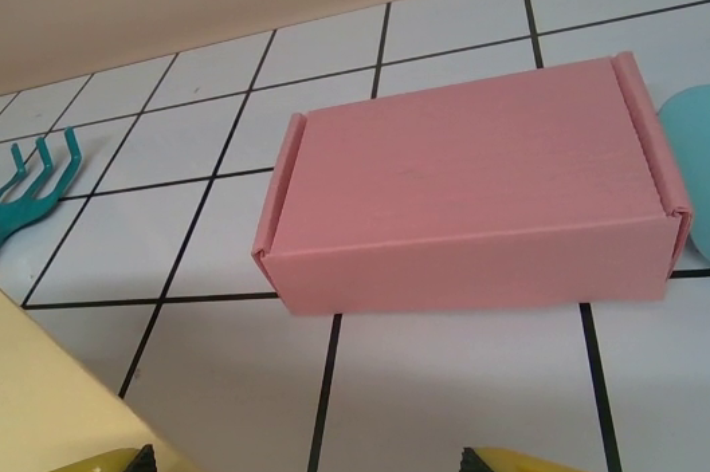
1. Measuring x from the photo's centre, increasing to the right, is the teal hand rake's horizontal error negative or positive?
negative
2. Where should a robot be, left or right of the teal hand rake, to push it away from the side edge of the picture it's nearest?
left
